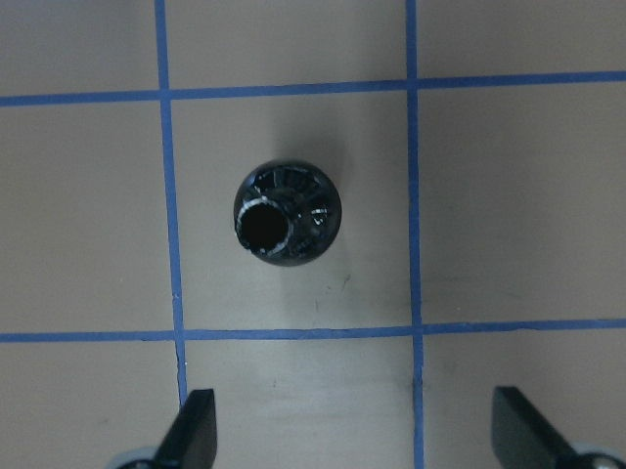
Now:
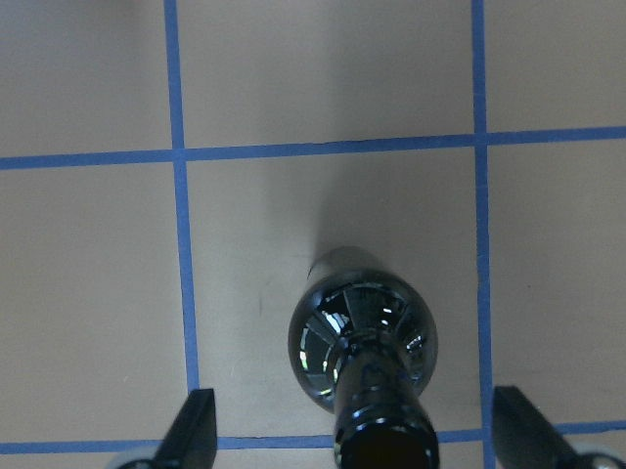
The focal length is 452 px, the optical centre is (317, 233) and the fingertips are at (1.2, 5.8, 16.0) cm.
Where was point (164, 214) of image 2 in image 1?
[153, 143]
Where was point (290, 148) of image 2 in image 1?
[256, 89]
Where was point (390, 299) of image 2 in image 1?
[310, 180]
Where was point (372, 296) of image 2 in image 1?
[296, 176]
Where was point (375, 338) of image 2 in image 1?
[289, 196]
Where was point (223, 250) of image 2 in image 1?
[202, 173]
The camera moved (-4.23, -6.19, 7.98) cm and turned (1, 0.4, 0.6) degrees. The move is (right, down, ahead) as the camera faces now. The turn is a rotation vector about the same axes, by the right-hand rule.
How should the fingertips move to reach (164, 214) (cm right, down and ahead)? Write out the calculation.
Match in image 1: (153, 143)
Lens distortion: small
With the camera's turn undone = (153, 143) rotated by (-1, -0.4, -0.6) degrees = (149, 153)
Disparity in y = 153 - 214 = -61 px
Pixels from centre = 153 - 233 = -80 px
Depth = (focal length · move down - pixels from centre · move ahead) / disparity = (452 · (-6.19) - (-80) · 7.98) / (-61) = (-2797.88 - (-638.4)) / (-61) = -2159.48 / (-61) = 35.4 cm
Right of the camera = (x - centre x) · depth / focal length = (164 - 317) · 35.4 / 452 = -12.0 cm
Down from the camera = (y - centre y) · depth / focal length = (214 - 233) · 35.4 / 452 = -1.5 cm
From the fingertips = (right, down, depth) - fingertips = (-12.0, -1.5, 35.4) - (1.2, 5.8, 16.0) = (-13.2, -7.3, 19.4) cm
Between the fingers? no
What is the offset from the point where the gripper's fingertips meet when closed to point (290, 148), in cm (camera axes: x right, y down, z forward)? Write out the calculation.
Match in image 1: (256, 89)
Lens distortion: small
With the camera's turn undone = (256, 89) rotated by (-1, -0.4, -0.6) degrees = (252, 98)
Disparity in y = 98 - 148 = -50 px
Pixels from centre = 98 - 233 = -135 px
Depth = (focal length · move down - pixels from centre · move ahead) / disparity = (452 · (-6.19) - (-135) · 7.98) / (-50) = (-2797.88 - (-1077.3)) / (-50) = -1720.58 / (-50) = 34.4 cm
Right of the camera = (x - centre x) · depth / focal length = (290 - 317) · 34.4 / 452 = -2.1 cm
Down from the camera = (y - centre y) · depth / focal length = (148 - 233) · 34.4 / 452 = -6.5 cm
From the fingertips = (right, down, depth) - fingertips = (-2.1, -6.5, 34.4) - (1.2, 5.8, 16.0) = (-3.3, -12.3, 18.4) cm
Between the fingers? no
